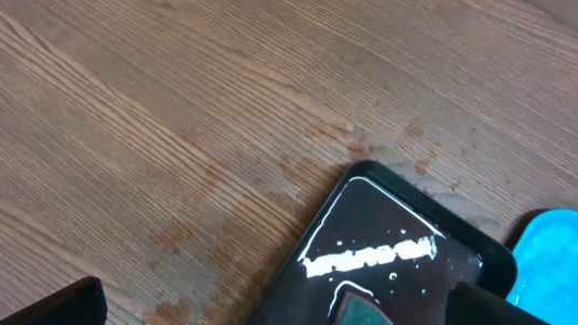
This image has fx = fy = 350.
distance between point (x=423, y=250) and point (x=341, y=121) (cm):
16
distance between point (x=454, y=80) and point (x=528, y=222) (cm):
17
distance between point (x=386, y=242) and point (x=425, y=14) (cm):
27
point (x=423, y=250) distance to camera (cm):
37
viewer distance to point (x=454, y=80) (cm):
41
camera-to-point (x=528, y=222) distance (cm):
38
